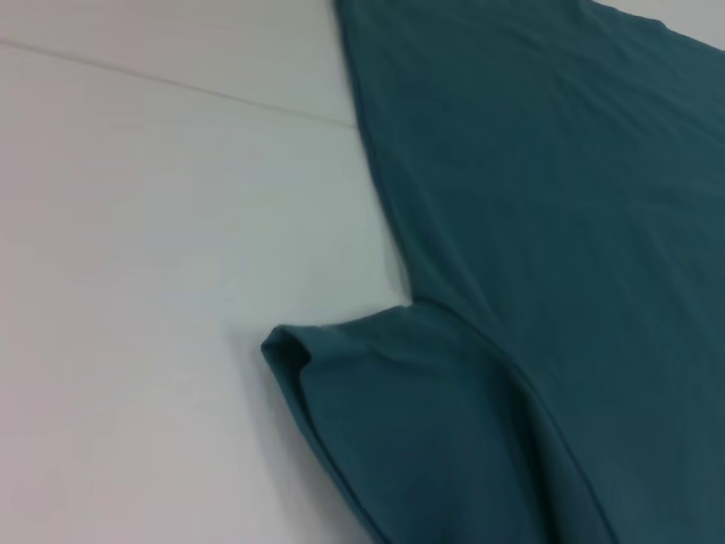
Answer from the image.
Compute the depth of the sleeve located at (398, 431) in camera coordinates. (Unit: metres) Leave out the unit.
0.239
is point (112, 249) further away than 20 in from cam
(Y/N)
N
